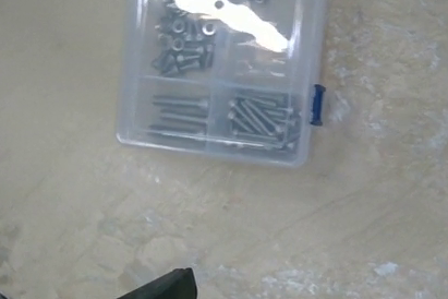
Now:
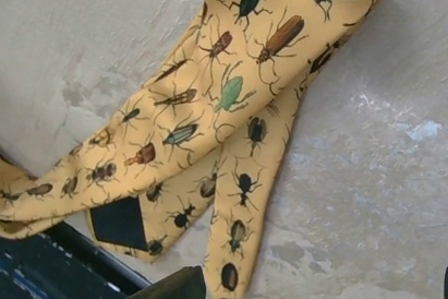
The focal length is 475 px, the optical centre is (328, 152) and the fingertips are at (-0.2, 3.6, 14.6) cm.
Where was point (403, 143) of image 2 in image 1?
[371, 276]
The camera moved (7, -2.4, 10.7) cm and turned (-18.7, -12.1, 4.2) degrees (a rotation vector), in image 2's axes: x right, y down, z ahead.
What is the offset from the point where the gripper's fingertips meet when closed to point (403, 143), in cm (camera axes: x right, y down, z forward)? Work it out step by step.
Match in image 1: (371, 276)
Lens distortion: small
Without the rotation = (371, 276) rotated by (18.7, 12.1, -4.2) degrees = (477, 112)
Shift in x = 477 − 403 = 74 px
Pixels from centre = 477 − 328 = 149 px
Depth = (focal length × move right − pixels from centre × move ahead) / shift = (475 × 7 − 149 × 10.7) / 74 = (3325 − 1594.3) / 74 = 1730.7 / 74 = 23.4 cm
Right of the camera = (x − centre x) × depth / focal length = (403 − 328) × 23.4 / 475 = 3.7 cm
Down from the camera = (y − centre y) × depth / focal length = (143 − 152) × 23.4 / 475 = -0.4 cm
Offset = (right, down, depth) − fingertips = (3.7, -0.4, 23.4) − (-0.2, 3.6, 14.6) = (3.9, -4.0, 8.8) cm
If I closed now, would that point be between the fingertips? no
